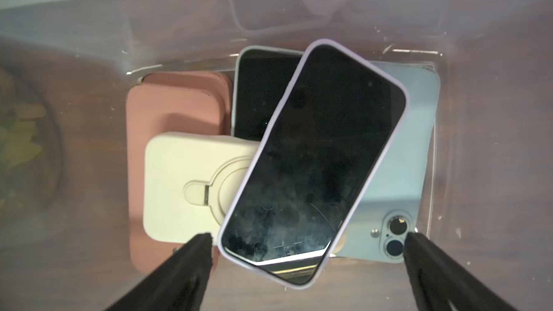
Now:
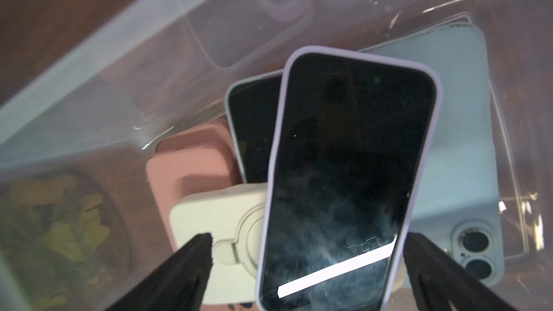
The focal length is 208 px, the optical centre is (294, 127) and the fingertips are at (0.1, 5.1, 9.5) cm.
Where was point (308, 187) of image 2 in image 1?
[296, 149]
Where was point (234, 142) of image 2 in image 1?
[234, 97]
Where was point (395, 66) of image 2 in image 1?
[384, 78]
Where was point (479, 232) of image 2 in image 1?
[403, 219]
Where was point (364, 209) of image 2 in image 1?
[334, 177]
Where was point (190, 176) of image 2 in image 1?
[177, 115]
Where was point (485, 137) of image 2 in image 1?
[423, 152]
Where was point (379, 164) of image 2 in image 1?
[354, 146]
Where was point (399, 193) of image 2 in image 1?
[361, 170]
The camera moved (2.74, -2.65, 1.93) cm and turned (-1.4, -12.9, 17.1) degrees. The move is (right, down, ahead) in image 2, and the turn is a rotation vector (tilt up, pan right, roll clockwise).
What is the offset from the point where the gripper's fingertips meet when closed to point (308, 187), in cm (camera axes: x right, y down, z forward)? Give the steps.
Match in image 1: (296, 149)
Lens distortion: small
With the camera's turn undone = (296, 149) rotated by (1.4, 12.9, -17.1) degrees = (349, 136)
Parallax in y = 136 - 187 = -51 px
Pixels from centre = 136 - 127 = 9 px
Depth = (focal length * move down - pixels from centre * move ahead) / parallax = (208 * (-2.65) - 9 * 1.93) / (-51) = (-551.2 - 17.37) / (-51) = -568.57 / (-51) = 11.1 cm
Right of the camera: about 0.7 cm
Down from the camera: about 3.0 cm
Offset = (right, down, depth) - fingertips = (0.7, 3.0, 11.1) - (0.1, 5.1, 9.5) = (0.6, -2.1, 1.6) cm
Between the fingers? no
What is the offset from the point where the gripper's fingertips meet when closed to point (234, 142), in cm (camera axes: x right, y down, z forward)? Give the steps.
Match in image 1: (234, 97)
Lens distortion: small
With the camera's turn undone = (234, 97) rotated by (1.4, 12.9, -17.1) degrees = (275, 105)
Parallax in x = 275 - 234 = 41 px
Pixels from centre = 275 - 294 = -19 px
Depth = (focal length * move right - pixels from centre * move ahead) / parallax = (208 * 2.74 - (-19) * 1.93) / 41 = (569.92 - (-36.67)) / 41 = 606.59 / 41 = 14.8 cm
Right of the camera = (x - centre x) * depth / focal length = (234 - 294) * 14.8 / 208 = -4.3 cm
Down from the camera = (y - centre y) * depth / focal length = (142 - 127) * 14.8 / 208 = 1.1 cm
Offset = (right, down, depth) - fingertips = (-4.3, 1.1, 14.8) - (0.1, 5.1, 9.5) = (-4.4, -4.0, 5.3) cm
Between the fingers? no
